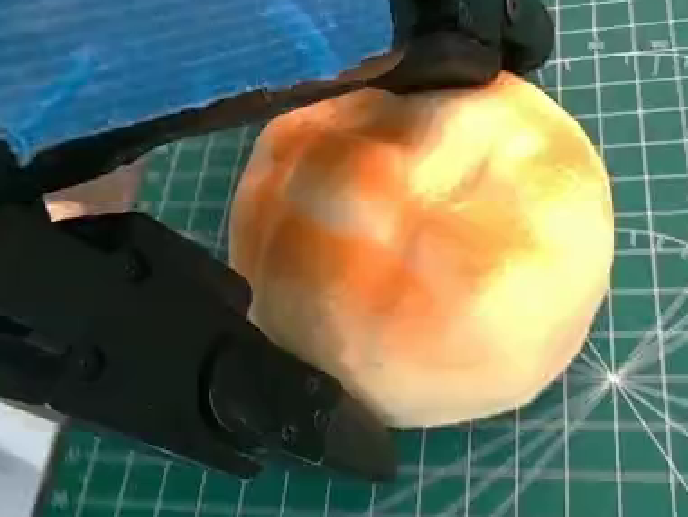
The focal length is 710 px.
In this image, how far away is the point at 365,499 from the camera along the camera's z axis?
0.146m

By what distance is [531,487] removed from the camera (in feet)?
0.448

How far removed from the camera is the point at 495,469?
0.461 ft

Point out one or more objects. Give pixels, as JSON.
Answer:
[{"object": "bun", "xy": [430, 250]}]

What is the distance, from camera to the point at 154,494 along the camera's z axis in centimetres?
16.3
